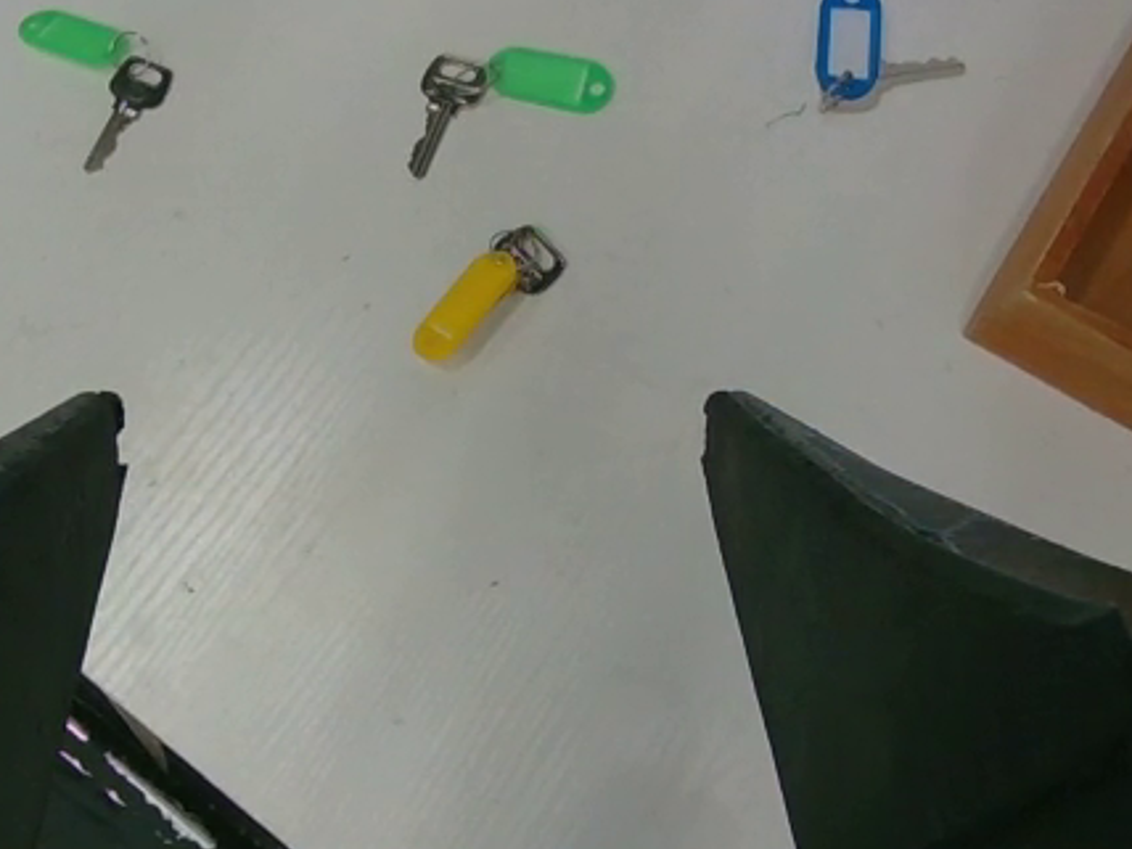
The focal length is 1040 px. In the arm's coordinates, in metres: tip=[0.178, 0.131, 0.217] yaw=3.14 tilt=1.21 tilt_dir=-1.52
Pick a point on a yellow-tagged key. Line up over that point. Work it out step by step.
Yellow-tagged key: pixel (522, 263)
Spot straight below the gripper: (504, 535)
Error right in the image ≈ 0.009 m
Error up in the image ≈ 0.096 m
Image right, in the arm's axes = (cos(yaw), sin(yaw)) = (cos(3.14), sin(3.14)) = (-1.000, 0.002)
Image up, in the arm's axes = (-sin(yaw), cos(yaw)) = (-0.002, -1.000)
Move = error right · image right + error up · image up = 0.009 · (-1.000, 0.002) + 0.096 · (-0.002, -1.000) = (-0.009, -0.096) m
Goal = tip + move = (0.178, 0.131) + (-0.009, -0.096) = (0.169, 0.035) m
Distance to move = √((-0.009)² + (-0.096)²) = 0.096 m
Lined up already (within 0.02 m)? 0.096 ≥ 0.02, so no
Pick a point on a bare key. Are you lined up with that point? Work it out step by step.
Bare key: pixel (141, 85)
Spot straight below the gripper: (504, 535)
Error right in the image ≈ -0.142 m
Error up in the image ≈ 0.180 m
Image right, in the arm's axes = (cos(yaw), sin(yaw)) = (cos(3.14), sin(3.14)) = (-1.000, 0.002)
Image up, in the arm's axes = (-sin(yaw), cos(yaw)) = (-0.002, -1.000)
Move = error right · image right + error up · image up = -0.142 · (-1.000, 0.002) + 0.180 · (-0.002, -1.000) = (0.142, -0.180) m
Goal = tip + move = (0.178, 0.131) + (0.142, -0.180) = (0.320, -0.049) m
Distance to move = √(0.142² + (-0.180)²) = 0.229 m
Lined up (within 0.02 m)? 0.229 ≥ 0.02, so no
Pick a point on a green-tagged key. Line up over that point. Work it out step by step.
Green-tagged key: pixel (559, 80)
Spot straight below the gripper: (504, 535)
Error right in the image ≈ 0.025 m
Error up in the image ≈ 0.168 m
Image right, in the arm's axes = (cos(yaw), sin(yaw)) = (cos(3.14), sin(3.14)) = (-1.000, 0.002)
Image up, in the arm's axes = (-sin(yaw), cos(yaw)) = (-0.002, -1.000)
Move = error right · image right + error up · image up = 0.025 · (-1.000, 0.002) + 0.168 · (-0.002, -1.000) = (-0.025, -0.168) m
Goal = tip + move = (0.178, 0.131) + (-0.025, -0.168) = (0.153, -0.037) m
Distance to move = √((-0.025)² + (-0.168)²) = 0.170 m
Lined up already (within 0.02 m)? 0.170 ≥ 0.02, so no
